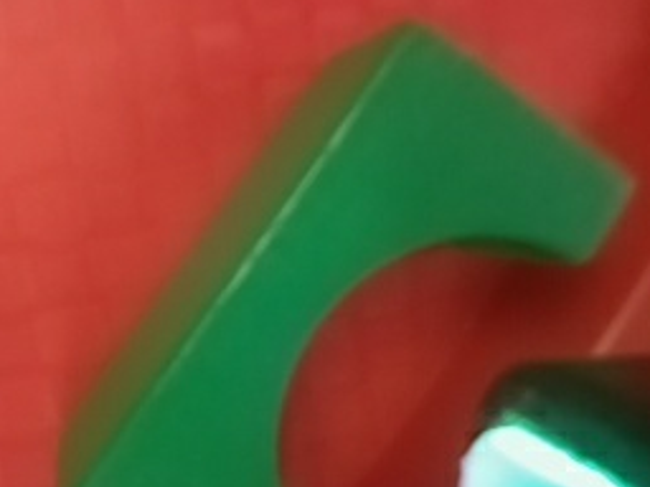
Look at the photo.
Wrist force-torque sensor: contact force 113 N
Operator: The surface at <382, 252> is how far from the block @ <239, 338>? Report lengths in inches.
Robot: Roughly 0.7 inches
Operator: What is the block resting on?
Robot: A red surface
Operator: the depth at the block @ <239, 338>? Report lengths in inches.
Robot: Roughly 3.3 inches
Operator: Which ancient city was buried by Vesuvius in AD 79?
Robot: Pompeii
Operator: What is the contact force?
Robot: 113 N
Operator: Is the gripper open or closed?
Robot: Can't tell; it isn't clearly visible
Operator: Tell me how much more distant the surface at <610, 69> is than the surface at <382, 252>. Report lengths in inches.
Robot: Roughly 1.5 inches
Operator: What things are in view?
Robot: A green arch-shaped block, a red surface, and a dark shiny object at the corner
